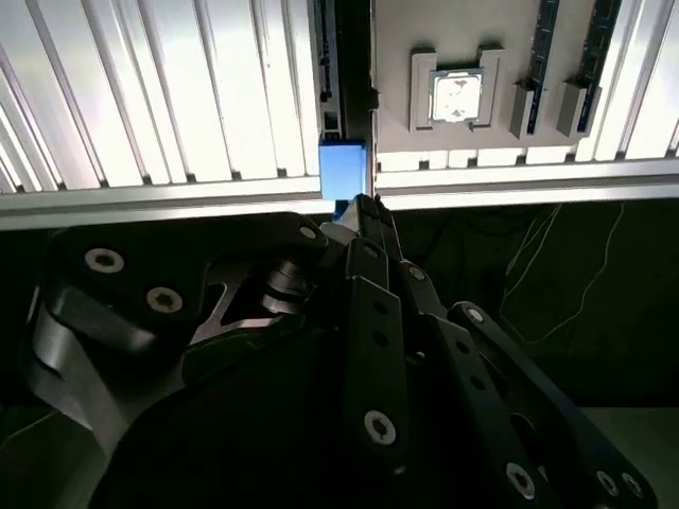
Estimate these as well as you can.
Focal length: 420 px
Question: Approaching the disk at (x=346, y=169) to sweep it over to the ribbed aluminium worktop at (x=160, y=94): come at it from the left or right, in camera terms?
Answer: right

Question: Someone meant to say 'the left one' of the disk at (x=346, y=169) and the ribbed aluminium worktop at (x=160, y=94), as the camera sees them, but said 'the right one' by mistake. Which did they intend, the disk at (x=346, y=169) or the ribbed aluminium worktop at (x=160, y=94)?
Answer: the ribbed aluminium worktop

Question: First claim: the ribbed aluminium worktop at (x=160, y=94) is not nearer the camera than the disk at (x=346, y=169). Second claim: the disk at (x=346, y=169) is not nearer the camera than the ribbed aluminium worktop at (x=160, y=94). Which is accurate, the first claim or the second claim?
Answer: the first claim

